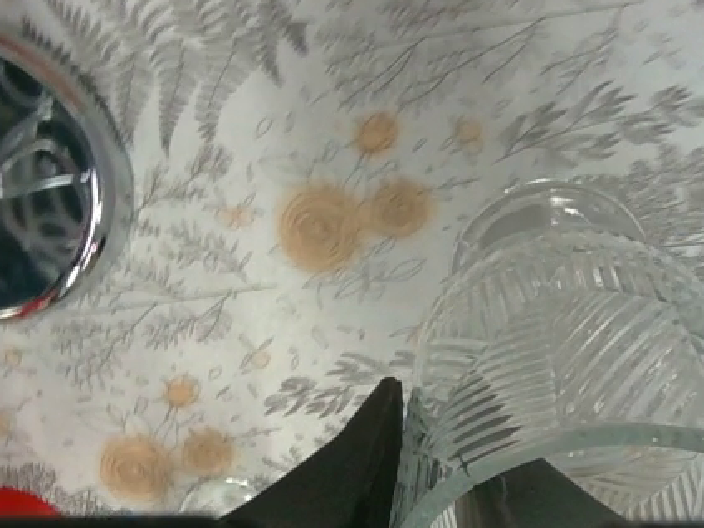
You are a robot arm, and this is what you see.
1. Give me the depth of the point at 216,482. Report lengths in millimeters. Roughly is fine.
Around 406 millimeters.
2. Work out how far the point at 552,525 is from the camera's viewpoint. Report lengths in millimeters. Roughly is fine.
Around 72 millimeters.
3. Say the depth of the point at 387,234. Report lengths in millimeters. Roughly is fine.
Around 370 millimeters.
4. depth of the point at 389,480
Report lengths in millimeters. Roughly is fine.
Around 100 millimeters.
5. Taking depth into account, what's the distance between the point at 102,92 and the point at 389,480? Report lengths in millimeters. Roughly is fine.
Around 320 millimeters.
